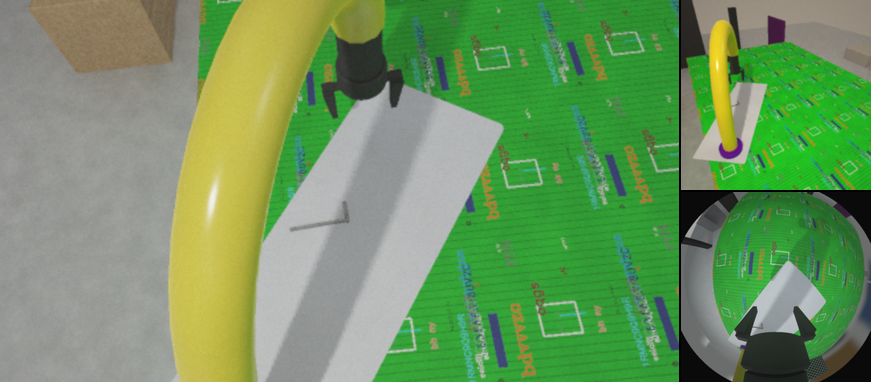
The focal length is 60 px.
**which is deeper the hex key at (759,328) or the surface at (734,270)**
The hex key at (759,328)

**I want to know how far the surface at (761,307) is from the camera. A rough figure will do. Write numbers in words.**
Eighteen centimetres

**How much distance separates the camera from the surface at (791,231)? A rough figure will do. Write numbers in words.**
Fourteen centimetres

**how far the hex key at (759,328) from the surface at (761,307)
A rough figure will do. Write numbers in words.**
Nine centimetres

